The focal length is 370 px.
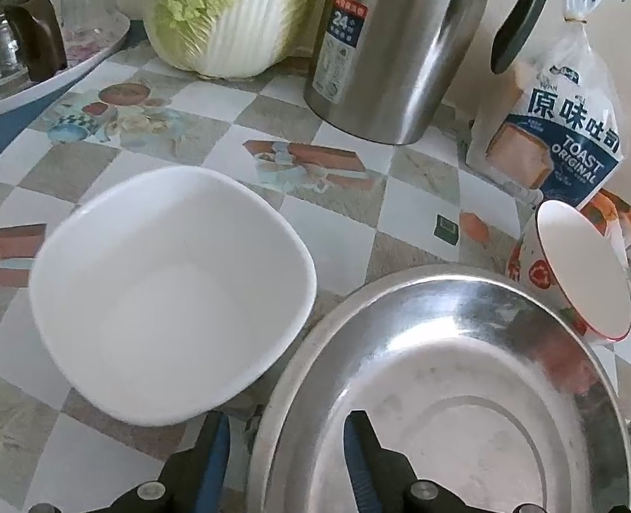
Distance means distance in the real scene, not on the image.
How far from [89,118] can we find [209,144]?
0.120m

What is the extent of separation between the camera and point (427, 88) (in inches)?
11.42

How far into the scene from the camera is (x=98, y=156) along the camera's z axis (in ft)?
0.808

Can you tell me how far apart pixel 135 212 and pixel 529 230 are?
0.241 meters

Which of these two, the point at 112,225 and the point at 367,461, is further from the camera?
the point at 112,225

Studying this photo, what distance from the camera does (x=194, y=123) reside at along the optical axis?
287mm

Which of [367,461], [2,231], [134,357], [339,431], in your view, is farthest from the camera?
[2,231]

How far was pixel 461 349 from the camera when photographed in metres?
0.191

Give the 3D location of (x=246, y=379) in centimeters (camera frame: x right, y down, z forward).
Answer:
(-2.3, 4.2, 12.1)

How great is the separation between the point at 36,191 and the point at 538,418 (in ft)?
1.226

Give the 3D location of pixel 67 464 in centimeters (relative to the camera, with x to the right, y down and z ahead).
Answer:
(-12.2, 9.8, 13.1)

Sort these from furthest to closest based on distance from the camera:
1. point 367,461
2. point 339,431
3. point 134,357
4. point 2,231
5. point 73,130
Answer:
point 73,130
point 2,231
point 134,357
point 339,431
point 367,461

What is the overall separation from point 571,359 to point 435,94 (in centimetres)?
24.0

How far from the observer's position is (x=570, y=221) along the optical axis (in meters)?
0.250

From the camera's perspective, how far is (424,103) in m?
0.305

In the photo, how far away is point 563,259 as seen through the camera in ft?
0.862

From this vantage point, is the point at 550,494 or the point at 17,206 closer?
the point at 550,494

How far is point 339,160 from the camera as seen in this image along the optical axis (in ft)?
0.970

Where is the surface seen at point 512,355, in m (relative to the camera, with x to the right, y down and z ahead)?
(0.120, 0.054, 0.195)

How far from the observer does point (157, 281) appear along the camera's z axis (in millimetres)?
197

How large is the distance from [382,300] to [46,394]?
0.178 m

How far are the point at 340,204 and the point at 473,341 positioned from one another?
0.131 m

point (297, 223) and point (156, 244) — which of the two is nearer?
point (156, 244)
